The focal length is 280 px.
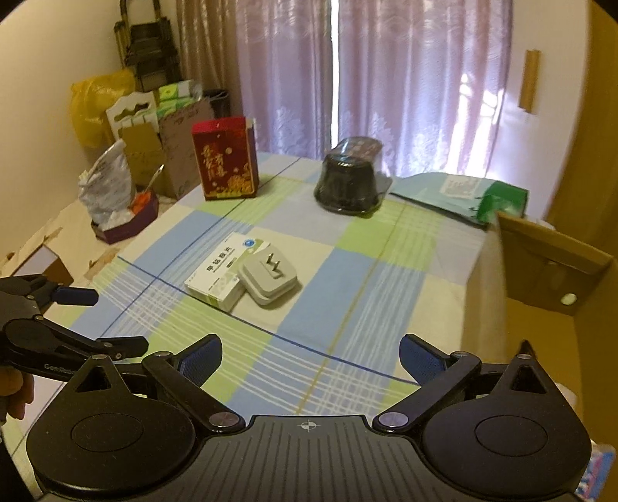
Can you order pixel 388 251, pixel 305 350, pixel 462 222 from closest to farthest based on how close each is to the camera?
pixel 305 350, pixel 388 251, pixel 462 222

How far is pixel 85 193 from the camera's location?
2.889ft

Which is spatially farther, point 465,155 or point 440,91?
point 465,155

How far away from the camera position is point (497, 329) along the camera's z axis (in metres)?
0.19

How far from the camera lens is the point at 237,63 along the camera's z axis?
1.32 m

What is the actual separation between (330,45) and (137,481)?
5.019ft

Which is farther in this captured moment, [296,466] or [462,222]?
[462,222]

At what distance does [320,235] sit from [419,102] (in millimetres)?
1116

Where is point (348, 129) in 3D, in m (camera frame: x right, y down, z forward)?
(0.213, -0.715, 1.373)

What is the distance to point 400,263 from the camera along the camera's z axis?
0.41 m

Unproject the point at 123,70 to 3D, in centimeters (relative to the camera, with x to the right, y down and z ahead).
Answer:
(-101.4, -108.1, 106.8)

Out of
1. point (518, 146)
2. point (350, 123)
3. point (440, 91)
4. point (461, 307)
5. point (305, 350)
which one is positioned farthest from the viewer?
point (350, 123)

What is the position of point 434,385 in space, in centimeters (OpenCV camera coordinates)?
(3.5, 3.3, 7.0)

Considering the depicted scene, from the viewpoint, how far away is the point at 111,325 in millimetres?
339

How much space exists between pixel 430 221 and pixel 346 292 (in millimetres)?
230

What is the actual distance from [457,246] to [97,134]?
5.212 feet

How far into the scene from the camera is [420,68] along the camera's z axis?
3.359 feet

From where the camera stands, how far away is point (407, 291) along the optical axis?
37.4 centimetres

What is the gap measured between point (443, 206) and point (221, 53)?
1.65 meters

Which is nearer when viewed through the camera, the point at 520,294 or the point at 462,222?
the point at 520,294

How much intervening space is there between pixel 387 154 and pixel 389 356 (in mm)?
1324

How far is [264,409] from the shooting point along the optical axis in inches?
10.52

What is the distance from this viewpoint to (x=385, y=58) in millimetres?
1059
